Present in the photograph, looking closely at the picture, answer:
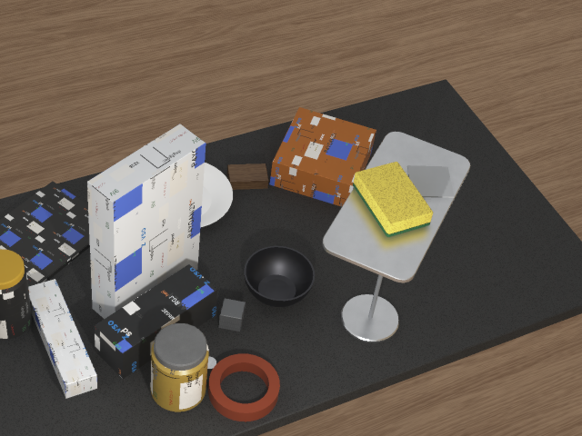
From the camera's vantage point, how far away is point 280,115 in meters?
3.497

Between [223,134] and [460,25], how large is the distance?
99.1 cm

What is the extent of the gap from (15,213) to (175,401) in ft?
1.584

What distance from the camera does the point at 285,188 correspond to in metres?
2.094

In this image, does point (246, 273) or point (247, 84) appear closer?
point (246, 273)

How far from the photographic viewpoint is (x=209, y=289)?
72.25 inches

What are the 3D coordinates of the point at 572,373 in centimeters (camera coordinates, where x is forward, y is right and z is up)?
(295.6, 72.2, -40.0)

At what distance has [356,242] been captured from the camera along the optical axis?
64.48 inches

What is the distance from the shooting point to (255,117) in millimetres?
3481

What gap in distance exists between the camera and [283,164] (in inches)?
80.82

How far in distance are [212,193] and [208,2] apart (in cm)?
190.2

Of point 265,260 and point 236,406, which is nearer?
point 236,406

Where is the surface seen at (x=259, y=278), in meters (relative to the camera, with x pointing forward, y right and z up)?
(1.939, -0.053, -0.102)

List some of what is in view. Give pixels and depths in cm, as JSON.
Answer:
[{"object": "box", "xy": [62, 339], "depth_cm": 178.0}, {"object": "book", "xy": [46, 232], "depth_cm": 195.9}]

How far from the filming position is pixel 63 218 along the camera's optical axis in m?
1.983

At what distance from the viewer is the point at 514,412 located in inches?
112.46

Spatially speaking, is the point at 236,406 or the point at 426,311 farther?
the point at 426,311

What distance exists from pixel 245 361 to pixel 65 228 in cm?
41.1
